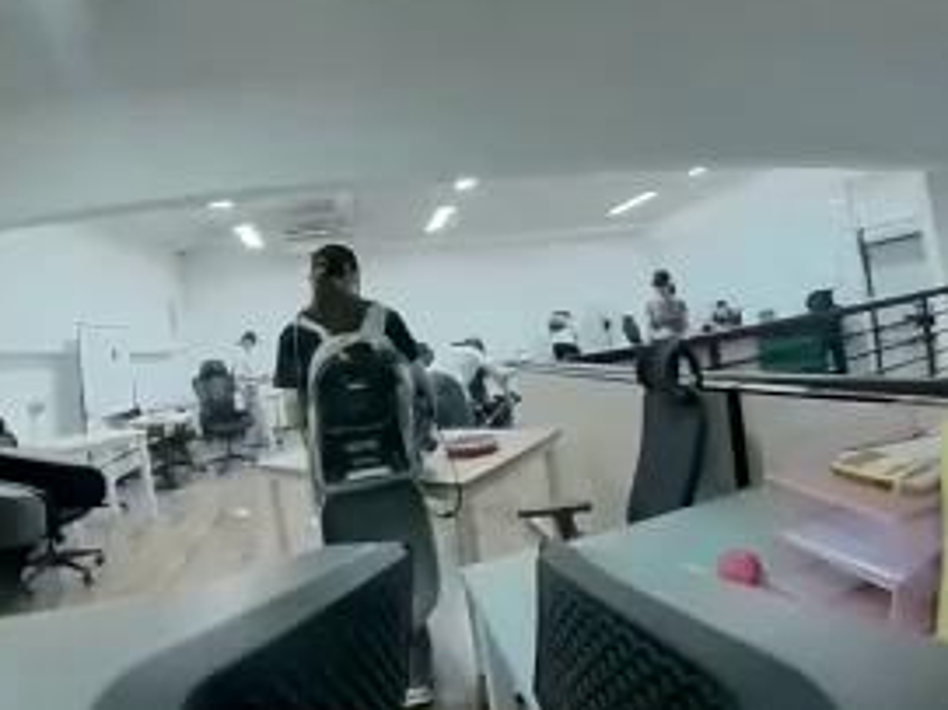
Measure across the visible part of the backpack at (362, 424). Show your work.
Actual span ≈ 45.4 cm
Edges: (355, 331), (368, 488)
Span in the image = sqrt((368 - 355)^2 + (488 - 331)^2) = 158 px
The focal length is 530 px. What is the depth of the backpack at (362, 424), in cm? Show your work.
Distance from the camera = focal length * actual span / span in the image = 530 * 45.4 / 158 = 152.3 cm
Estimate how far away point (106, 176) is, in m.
2.538
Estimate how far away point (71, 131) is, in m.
2.504
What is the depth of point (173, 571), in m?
2.772
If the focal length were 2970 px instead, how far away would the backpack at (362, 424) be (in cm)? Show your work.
Distance from the camera = focal length * actual span / span in the image = 2970 * 45.4 / 158 = 853.4 cm
